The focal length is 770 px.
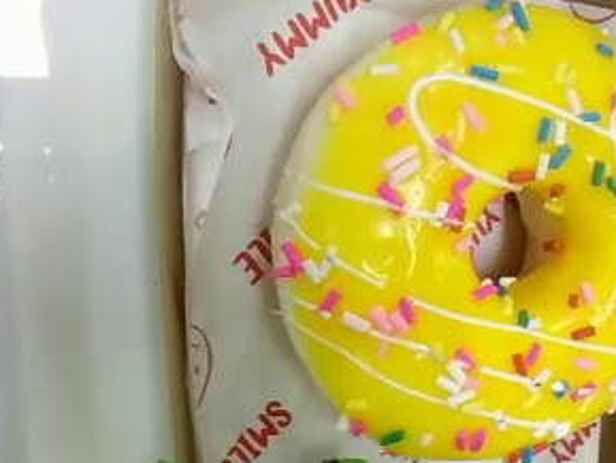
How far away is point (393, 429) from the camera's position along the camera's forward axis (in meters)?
0.141

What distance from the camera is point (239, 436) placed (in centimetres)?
15.7

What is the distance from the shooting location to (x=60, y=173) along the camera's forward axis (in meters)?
0.138

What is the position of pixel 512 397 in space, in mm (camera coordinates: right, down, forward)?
(39, 31, 140)

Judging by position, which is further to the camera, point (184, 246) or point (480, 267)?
point (480, 267)

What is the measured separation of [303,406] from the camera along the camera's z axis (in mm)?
161

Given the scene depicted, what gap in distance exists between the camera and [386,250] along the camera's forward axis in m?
0.129

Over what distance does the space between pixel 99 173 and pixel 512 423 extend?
92mm

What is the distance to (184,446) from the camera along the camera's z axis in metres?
0.136

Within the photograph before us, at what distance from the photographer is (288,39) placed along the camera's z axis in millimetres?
140

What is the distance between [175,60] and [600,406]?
10.8 centimetres

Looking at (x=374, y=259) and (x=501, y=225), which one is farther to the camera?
(x=501, y=225)

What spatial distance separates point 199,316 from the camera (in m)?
0.146

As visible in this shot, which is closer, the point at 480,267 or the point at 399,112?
the point at 399,112

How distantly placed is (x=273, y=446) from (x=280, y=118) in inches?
2.73

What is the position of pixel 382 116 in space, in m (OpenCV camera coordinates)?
(0.013, -0.020, 0.129)

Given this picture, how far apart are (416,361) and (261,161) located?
0.046m

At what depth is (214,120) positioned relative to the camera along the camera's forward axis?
0.440 feet

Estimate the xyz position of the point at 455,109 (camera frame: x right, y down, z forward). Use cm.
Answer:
(2.5, -2.1, 13.0)

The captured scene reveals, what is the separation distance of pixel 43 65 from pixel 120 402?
0.068 m

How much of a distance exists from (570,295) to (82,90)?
10.1 cm
